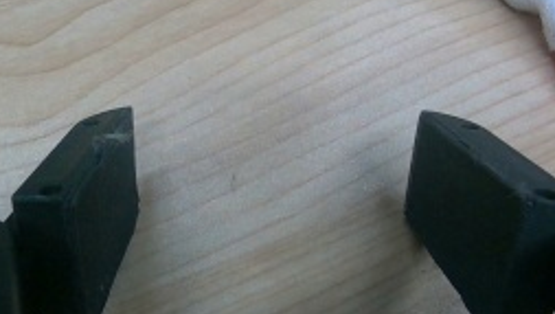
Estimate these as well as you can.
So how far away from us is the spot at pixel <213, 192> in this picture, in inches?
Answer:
approximately 4in
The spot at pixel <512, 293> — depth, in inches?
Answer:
approximately 3in
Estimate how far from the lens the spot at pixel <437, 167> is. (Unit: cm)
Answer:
approximately 9cm
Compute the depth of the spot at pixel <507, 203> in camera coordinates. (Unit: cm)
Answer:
approximately 7cm
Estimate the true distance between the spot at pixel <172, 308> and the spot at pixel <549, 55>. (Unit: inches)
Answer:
approximately 5in
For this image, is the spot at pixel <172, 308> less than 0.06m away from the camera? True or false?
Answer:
false
